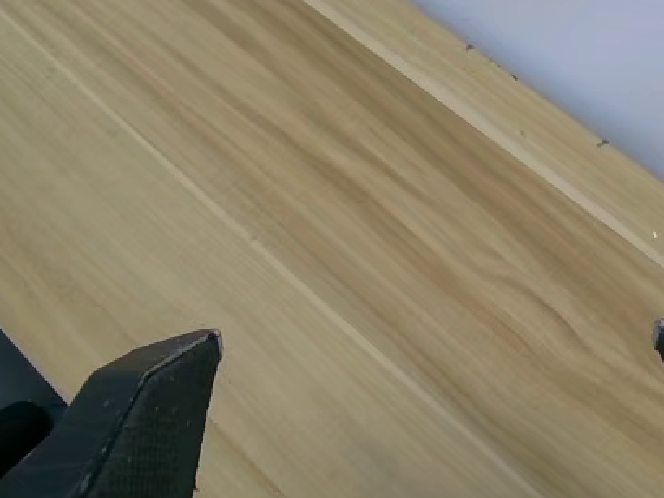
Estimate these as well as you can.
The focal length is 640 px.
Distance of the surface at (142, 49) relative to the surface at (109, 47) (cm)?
1.6 cm
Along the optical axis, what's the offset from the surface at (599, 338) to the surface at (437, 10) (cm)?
13.5 cm
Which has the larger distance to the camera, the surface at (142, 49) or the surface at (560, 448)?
The surface at (142, 49)
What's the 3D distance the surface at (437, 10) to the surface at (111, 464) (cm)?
40.6 cm
